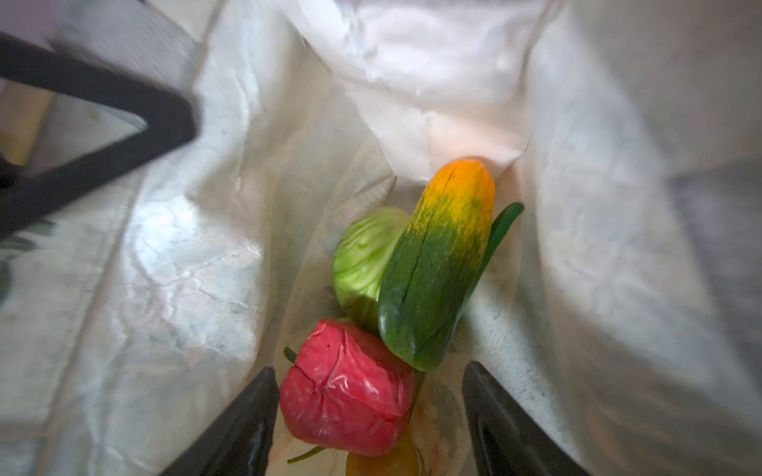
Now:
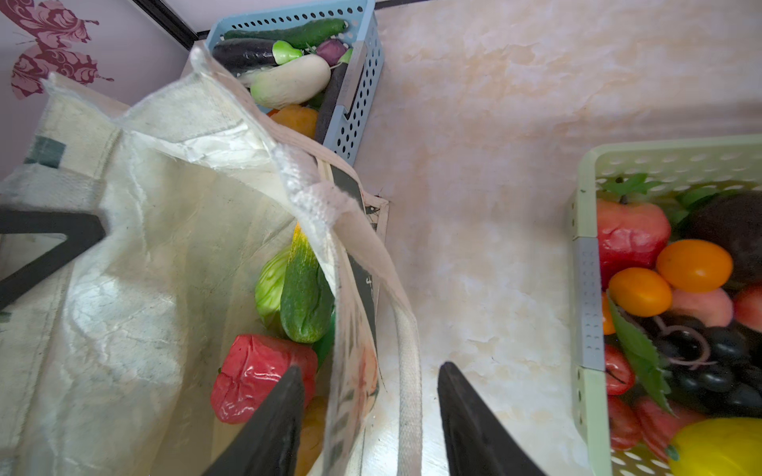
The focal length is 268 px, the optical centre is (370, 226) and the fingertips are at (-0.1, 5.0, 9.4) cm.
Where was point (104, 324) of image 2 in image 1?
[174, 267]
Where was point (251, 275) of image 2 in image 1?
[331, 233]
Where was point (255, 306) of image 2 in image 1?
[331, 273]
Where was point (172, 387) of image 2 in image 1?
[244, 365]
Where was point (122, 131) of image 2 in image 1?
out of view
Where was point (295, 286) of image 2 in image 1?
[423, 284]
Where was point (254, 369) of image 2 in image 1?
[346, 382]
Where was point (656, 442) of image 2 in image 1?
out of view
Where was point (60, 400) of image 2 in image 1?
[108, 361]
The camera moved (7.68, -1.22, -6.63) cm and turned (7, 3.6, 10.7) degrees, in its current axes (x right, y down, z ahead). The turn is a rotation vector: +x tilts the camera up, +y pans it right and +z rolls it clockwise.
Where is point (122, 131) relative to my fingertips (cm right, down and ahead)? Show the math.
Match in image 1: out of view, so can't triangulate
Depth ≈ 16.6 cm
Right of the camera ≈ -15.5 cm
Down from the camera ≈ -5.5 cm
From the fingertips = (right, down, depth) - fingertips = (-15.5, -5.5, 16.6) - (-0.1, 5.0, 9.4) = (-15.4, -10.5, 7.2) cm
Is that point where the fingertips would close? no
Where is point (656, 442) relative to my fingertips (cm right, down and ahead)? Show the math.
Match in image 1: out of view, so can't triangulate
Depth ≈ 17.9 cm
Right of the camera ≈ 19.1 cm
Down from the camera ≈ 13.6 cm
From the fingertips = (right, down, depth) - fingertips = (19.1, 13.6, 17.9) - (-0.1, 5.0, 9.4) = (19.2, 8.6, 8.5) cm
Is that point where the fingertips would close? no
